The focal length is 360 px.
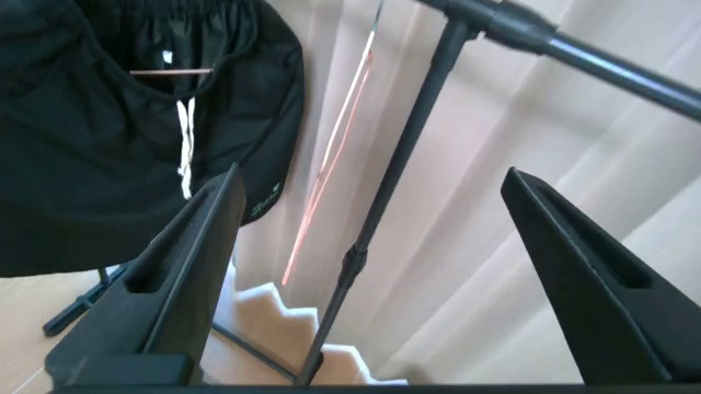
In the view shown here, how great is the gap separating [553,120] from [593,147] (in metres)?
0.070

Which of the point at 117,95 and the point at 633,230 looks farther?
the point at 633,230

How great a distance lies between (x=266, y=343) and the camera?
1.179 metres

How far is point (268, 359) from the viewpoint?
1.140 metres

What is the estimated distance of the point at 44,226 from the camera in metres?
0.484

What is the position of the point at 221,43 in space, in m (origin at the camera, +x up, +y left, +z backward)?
(0.210, 0.171, -0.479)

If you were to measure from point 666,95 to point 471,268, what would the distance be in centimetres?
54.7

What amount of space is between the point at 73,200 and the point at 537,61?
67.8cm

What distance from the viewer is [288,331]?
4.026ft

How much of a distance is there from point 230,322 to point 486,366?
31.90 inches

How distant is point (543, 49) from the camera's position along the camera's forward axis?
0.911 ft

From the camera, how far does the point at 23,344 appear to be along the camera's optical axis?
0.982 metres

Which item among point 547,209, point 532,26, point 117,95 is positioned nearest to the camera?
point 547,209

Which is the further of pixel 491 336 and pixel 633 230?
pixel 491 336

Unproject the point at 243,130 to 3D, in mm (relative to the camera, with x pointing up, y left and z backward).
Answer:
(106, 166, -568)

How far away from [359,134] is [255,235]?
51.5 centimetres

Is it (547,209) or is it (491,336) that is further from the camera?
(491,336)

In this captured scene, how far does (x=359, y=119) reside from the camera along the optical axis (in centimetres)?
66.1

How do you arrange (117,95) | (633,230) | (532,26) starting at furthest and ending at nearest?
(633,230), (117,95), (532,26)

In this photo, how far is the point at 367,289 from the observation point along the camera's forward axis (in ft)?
3.123

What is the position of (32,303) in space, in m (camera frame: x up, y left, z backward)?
(-0.326, 0.956, -1.056)

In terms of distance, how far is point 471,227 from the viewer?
709mm

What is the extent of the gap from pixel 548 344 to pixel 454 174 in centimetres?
48.0
